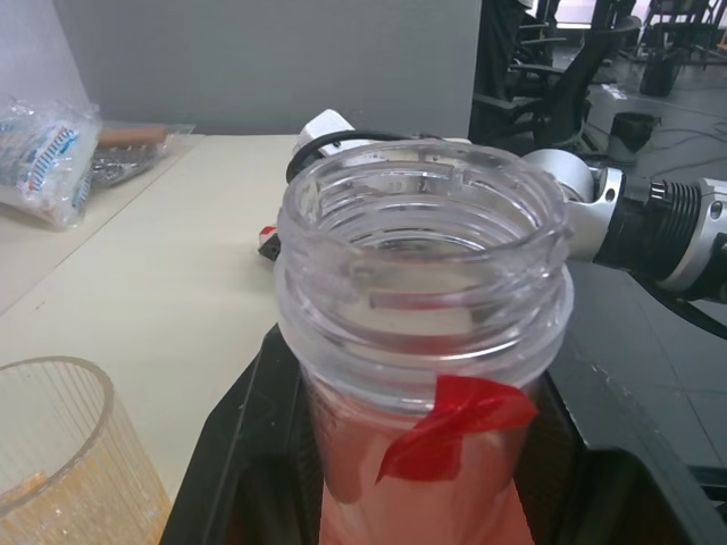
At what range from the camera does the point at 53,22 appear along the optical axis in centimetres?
73.3

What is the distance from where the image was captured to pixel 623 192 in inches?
9.92

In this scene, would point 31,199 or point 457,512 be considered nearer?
point 457,512

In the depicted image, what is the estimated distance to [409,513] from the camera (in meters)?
0.066

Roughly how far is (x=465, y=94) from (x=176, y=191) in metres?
0.400

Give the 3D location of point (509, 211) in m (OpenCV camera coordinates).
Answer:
(0.023, -0.009, 0.068)

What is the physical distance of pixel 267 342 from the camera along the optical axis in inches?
2.82

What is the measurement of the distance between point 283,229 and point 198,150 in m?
0.614

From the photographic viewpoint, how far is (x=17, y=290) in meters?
0.360

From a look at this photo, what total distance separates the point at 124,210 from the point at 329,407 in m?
0.485

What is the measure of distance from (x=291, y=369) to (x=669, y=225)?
26.3 cm

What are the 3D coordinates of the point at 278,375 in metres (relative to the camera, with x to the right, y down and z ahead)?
(-0.012, 0.015, 0.066)

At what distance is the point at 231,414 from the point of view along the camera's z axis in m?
0.062

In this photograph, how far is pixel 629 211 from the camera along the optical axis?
9.87 inches

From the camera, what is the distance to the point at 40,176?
1.394ft

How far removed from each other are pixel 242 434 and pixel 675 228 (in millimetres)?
274

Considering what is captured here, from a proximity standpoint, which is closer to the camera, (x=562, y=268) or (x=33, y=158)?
(x=562, y=268)

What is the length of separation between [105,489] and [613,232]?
0.892 ft

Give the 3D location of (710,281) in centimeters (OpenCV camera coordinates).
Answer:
(20.1, 0.4, 25.0)

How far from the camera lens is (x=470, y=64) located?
590 millimetres

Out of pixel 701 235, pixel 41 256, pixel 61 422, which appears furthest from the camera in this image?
pixel 41 256

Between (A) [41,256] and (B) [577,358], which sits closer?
(B) [577,358]

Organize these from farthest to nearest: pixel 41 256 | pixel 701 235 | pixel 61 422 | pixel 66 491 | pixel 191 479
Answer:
pixel 41 256 → pixel 701 235 → pixel 61 422 → pixel 66 491 → pixel 191 479
